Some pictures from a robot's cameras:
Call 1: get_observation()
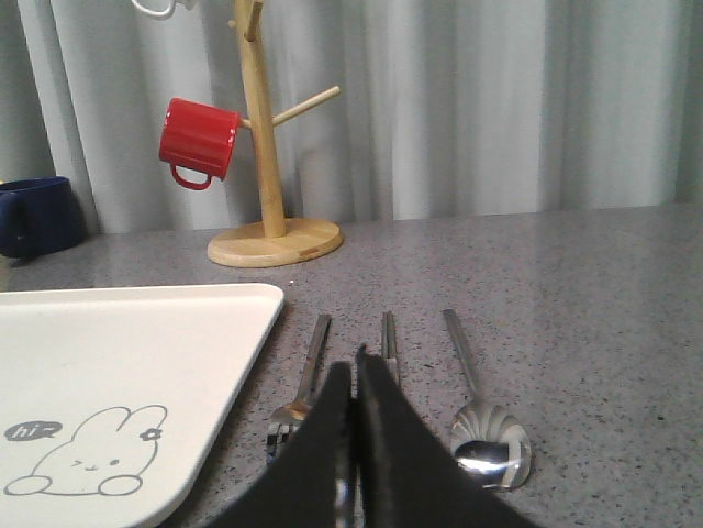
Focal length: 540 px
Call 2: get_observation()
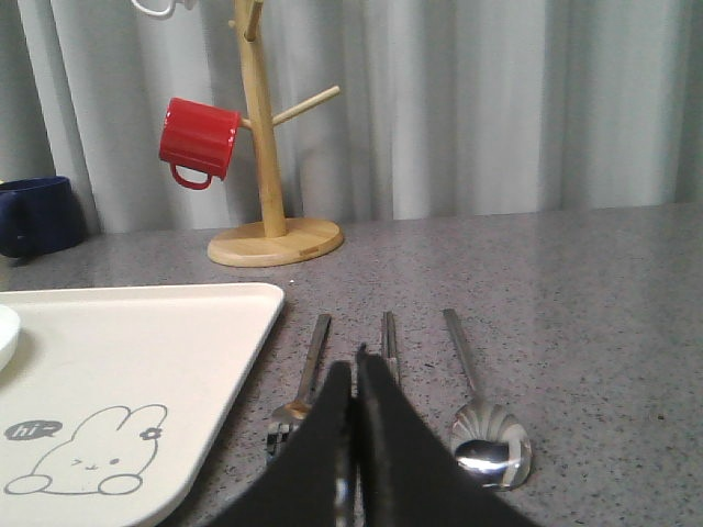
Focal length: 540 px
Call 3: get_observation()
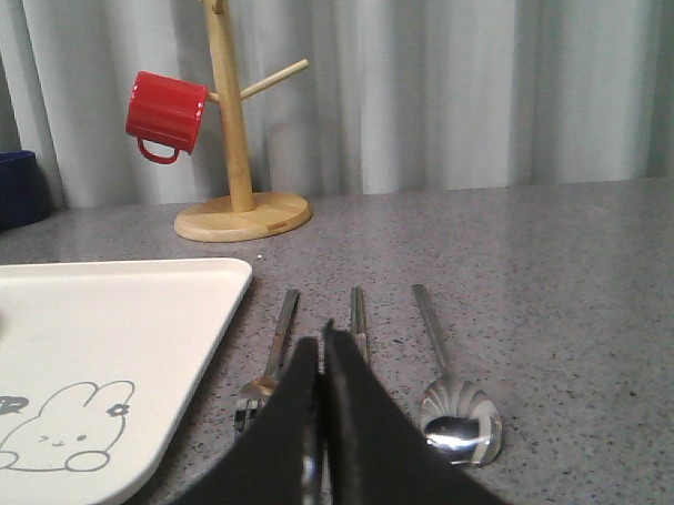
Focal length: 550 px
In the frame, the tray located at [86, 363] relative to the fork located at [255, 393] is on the left.
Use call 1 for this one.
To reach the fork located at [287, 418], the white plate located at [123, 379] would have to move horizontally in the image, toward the right.
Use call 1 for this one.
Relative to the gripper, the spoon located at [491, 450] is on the right.
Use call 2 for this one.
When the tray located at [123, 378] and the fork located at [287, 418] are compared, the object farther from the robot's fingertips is the tray.
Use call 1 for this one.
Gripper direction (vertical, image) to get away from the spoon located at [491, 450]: up.
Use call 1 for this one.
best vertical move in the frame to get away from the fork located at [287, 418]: up
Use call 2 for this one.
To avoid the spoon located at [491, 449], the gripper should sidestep left.
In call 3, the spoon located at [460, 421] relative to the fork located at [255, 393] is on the right.
